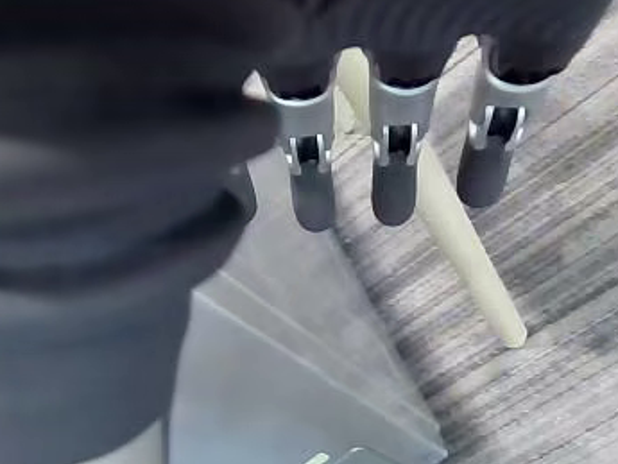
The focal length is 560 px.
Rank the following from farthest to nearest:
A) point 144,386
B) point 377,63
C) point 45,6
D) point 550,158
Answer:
point 550,158 → point 377,63 → point 144,386 → point 45,6

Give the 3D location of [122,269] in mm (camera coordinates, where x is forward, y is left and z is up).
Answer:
(59, 20, -4)

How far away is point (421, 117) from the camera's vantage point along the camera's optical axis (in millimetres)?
160

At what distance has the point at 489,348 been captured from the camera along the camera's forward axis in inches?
20.11

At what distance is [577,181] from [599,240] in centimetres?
7.4

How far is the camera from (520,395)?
0.470m

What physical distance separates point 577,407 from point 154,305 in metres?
0.460

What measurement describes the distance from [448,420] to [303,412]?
22.2cm

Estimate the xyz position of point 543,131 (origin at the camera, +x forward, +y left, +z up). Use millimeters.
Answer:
(627, -249, 104)

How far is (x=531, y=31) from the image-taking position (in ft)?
0.311

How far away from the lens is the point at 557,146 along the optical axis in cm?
60.6

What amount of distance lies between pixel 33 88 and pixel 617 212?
563 mm

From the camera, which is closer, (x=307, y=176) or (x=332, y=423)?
(x=307, y=176)

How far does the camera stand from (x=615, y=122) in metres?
0.584

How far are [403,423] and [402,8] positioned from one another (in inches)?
13.78

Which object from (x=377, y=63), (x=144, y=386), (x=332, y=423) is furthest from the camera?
(x=332, y=423)

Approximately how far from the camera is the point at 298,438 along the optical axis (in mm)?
335

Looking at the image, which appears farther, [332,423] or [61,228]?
[332,423]

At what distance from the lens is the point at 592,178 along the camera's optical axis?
1.841 feet

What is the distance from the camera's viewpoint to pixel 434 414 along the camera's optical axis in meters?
0.501

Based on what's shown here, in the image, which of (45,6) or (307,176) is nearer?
(45,6)

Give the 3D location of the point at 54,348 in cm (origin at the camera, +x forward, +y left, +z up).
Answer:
(6.0, 2.7, -1.3)

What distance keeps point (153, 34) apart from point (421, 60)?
0.283 ft
